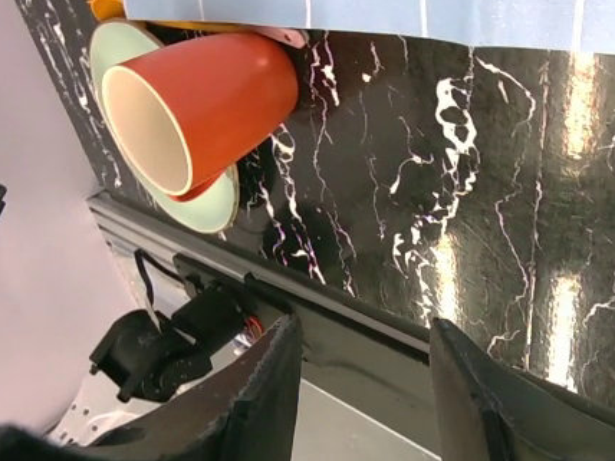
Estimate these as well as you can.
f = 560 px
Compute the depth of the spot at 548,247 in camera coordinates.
31.0cm
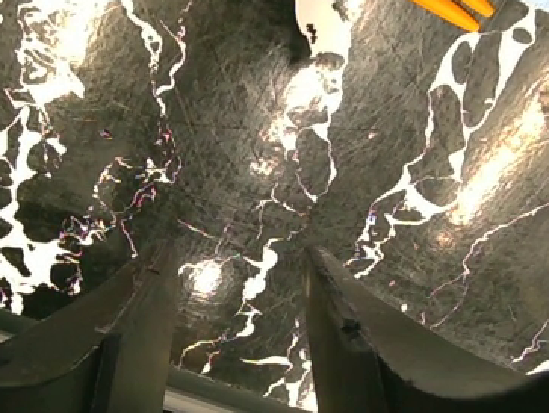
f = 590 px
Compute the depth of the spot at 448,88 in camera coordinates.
20.0cm
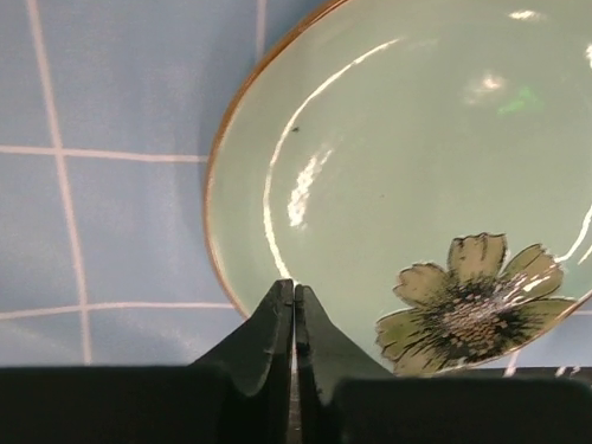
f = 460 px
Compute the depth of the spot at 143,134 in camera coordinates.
19.4cm
